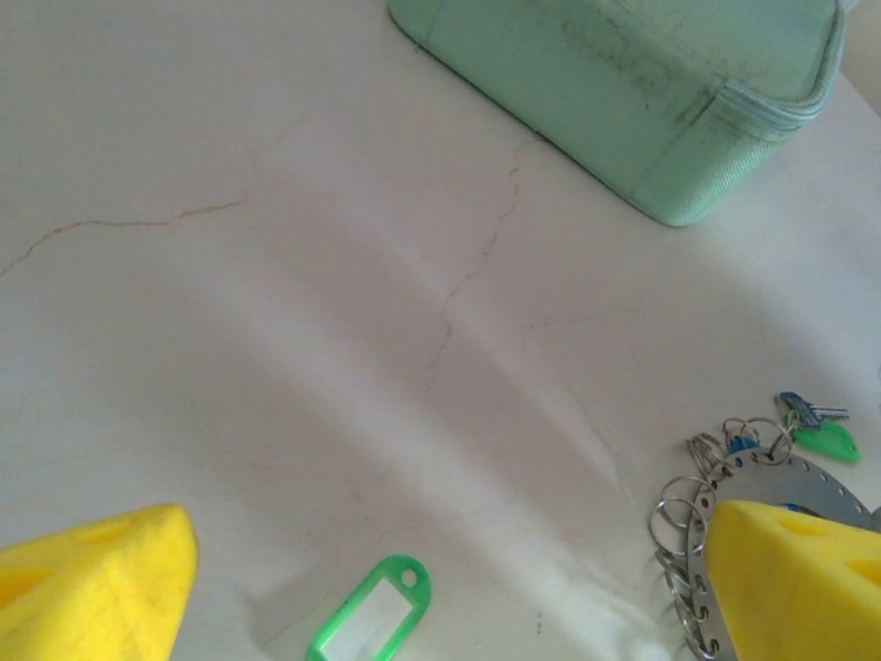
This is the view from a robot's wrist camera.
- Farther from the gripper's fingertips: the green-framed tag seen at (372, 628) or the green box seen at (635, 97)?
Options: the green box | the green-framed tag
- the green box
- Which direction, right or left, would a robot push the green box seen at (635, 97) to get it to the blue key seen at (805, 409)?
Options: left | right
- right
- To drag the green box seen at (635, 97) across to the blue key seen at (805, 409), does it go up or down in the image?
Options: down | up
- down
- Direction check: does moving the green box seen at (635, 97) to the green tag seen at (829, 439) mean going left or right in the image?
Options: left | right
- right
